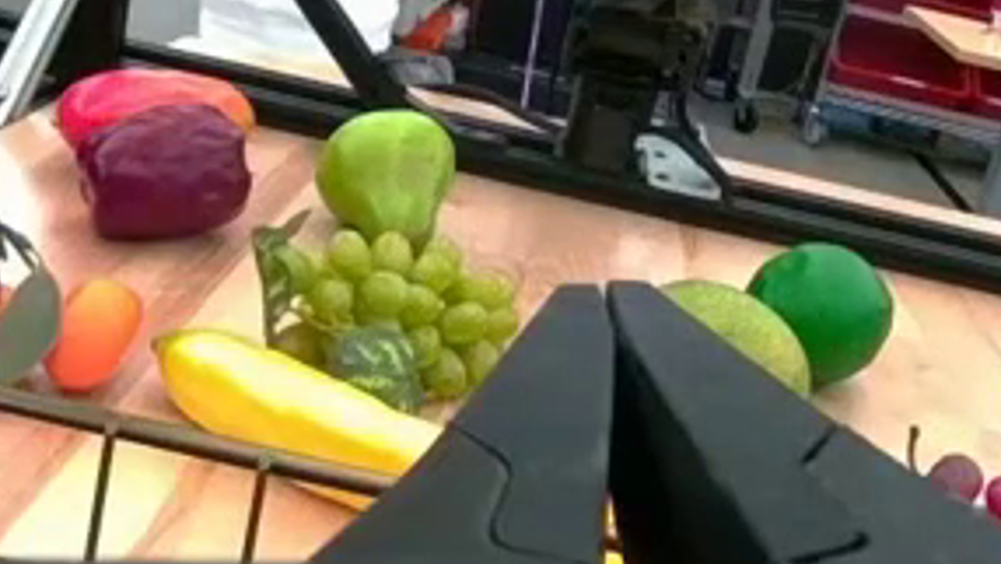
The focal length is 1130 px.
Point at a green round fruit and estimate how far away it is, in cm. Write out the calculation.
Pixel: (820, 285)
Endpoints: (791, 250), (869, 362)
Span in the image = √((869 - 791)² + (362 - 250)²) = 136 px
Real span ≈ 6.4 cm
Depth = focal length × real span / span in the image = 1130 × 6.4 / 136 = 53.2 cm
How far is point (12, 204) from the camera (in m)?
0.572
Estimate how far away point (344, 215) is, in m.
0.611
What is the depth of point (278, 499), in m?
0.390
